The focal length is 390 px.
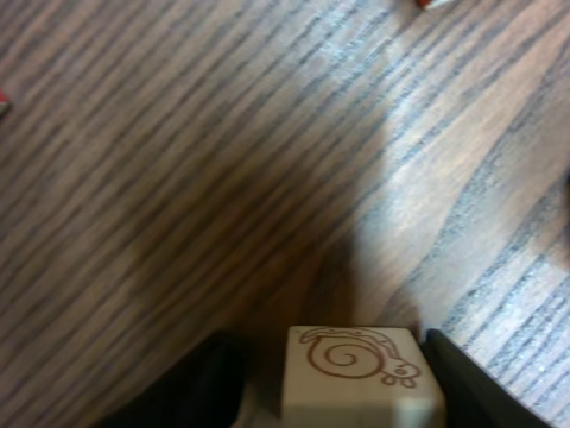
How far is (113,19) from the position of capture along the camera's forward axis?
0.287 feet

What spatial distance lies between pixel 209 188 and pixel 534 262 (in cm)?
8.3

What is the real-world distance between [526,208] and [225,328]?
81 millimetres

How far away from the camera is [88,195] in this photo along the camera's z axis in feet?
0.31

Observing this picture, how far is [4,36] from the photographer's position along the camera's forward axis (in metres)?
0.09

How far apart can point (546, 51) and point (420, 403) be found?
3.20 inches

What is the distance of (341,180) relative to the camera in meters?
0.09

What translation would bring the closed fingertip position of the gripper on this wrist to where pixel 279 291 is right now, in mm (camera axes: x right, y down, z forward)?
(-8, -14, 3)

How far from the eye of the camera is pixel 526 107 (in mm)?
86

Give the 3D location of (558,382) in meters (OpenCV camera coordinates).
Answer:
(0.075, 0.046, 0.098)

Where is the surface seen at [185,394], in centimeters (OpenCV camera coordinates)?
(-1.6, 3.0, 6.6)

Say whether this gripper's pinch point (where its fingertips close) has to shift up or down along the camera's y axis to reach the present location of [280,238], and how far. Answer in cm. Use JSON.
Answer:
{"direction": "up", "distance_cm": 2.8}

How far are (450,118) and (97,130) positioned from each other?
3.22 inches

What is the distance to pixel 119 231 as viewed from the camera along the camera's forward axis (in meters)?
0.10

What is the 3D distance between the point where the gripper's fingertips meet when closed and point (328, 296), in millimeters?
14

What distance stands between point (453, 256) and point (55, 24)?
0.349 feet

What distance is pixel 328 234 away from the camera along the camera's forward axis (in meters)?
0.09

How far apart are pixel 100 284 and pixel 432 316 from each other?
0.278 ft

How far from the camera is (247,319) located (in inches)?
3.91

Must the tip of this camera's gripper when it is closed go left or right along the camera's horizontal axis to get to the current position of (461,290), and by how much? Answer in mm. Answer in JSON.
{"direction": "right", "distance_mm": 38}

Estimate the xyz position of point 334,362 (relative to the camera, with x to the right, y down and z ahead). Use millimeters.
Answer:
(10, 31, 79)

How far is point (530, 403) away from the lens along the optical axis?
0.10 metres
